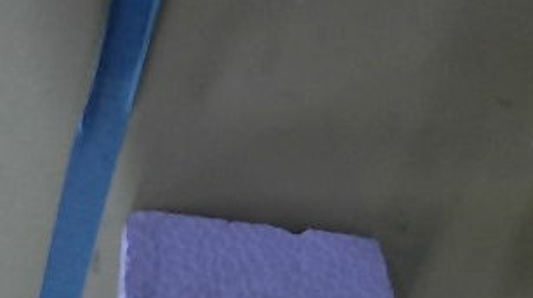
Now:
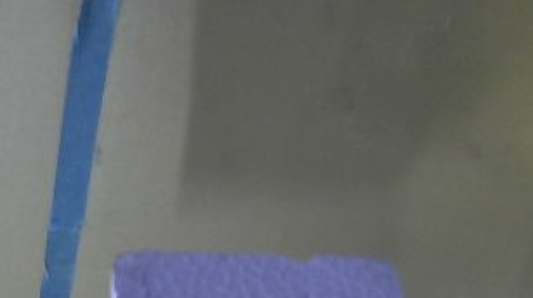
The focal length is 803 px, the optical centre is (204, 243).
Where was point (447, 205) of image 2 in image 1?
out of view
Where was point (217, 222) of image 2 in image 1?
out of view
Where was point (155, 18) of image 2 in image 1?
[178, 114]
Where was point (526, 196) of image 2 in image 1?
out of view
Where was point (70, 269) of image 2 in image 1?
out of view
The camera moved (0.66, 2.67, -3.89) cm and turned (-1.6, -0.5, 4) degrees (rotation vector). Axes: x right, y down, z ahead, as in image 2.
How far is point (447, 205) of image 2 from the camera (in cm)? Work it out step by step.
Same point in image 1: out of view, so can't triangulate
Estimated depth ~ 24.8 cm
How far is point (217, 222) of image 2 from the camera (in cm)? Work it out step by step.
Same point in image 1: out of view, so can't triangulate
Estimated depth ~ 24.9 cm
